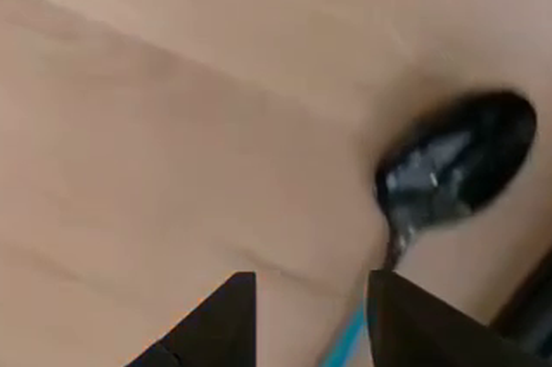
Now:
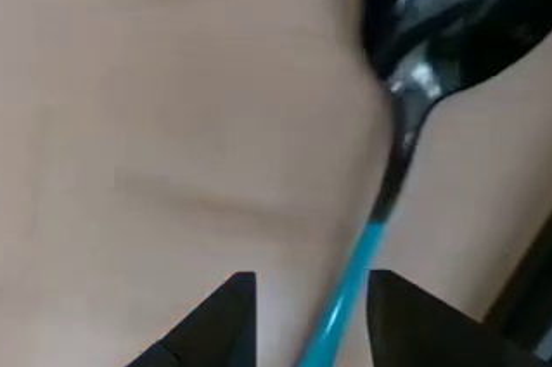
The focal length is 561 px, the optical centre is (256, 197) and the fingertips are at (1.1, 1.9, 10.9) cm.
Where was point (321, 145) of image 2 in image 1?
[342, 245]
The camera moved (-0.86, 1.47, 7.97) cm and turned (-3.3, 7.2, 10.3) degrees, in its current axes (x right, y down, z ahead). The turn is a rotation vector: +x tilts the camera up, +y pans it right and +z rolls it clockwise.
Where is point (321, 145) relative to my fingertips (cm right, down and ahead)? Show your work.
Match in image 1: (342, 245)
Lens distortion: small
Corrected for the turn = (342, 245) rotated by (3.3, -7.2, -10.3) degrees = (275, 203)
Parallax in y = 203 - 145 = 58 px
Pixels from centre = 203 - 197 = 6 px
Depth = (focal length * move down - pixels from centre * move ahead) / parallax = (561 * 1.47 - 6 * 7.97) / 58 = (824.67 - 47.82) / 58 = 776.85 / 58 = 13.4 cm
Right of the camera = (x - centre x) * depth / focal length = (321 - 256) * 13.4 / 561 = 1.6 cm
Down from the camera = (y - centre y) * depth / focal length = (145 - 197) * 13.4 / 561 = -1.2 cm
Offset = (right, down, depth) - fingertips = (1.6, -1.2, 13.4) - (1.1, 1.9, 10.9) = (0.5, -3.1, 2.5) cm
Between the fingers? no
